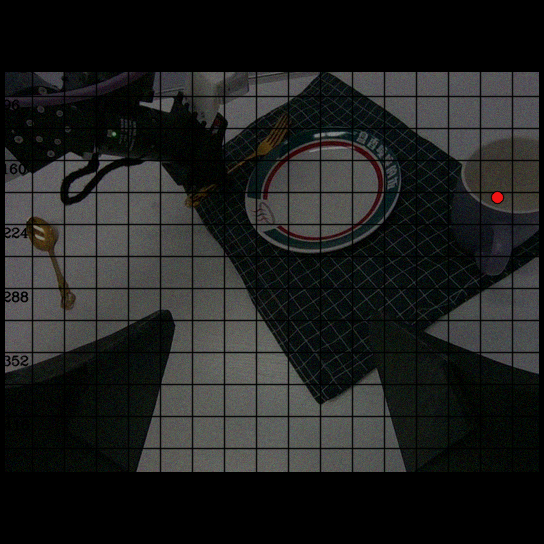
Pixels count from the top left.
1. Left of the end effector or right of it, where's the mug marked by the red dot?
Right.
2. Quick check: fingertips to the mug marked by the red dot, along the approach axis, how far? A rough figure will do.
20 cm.
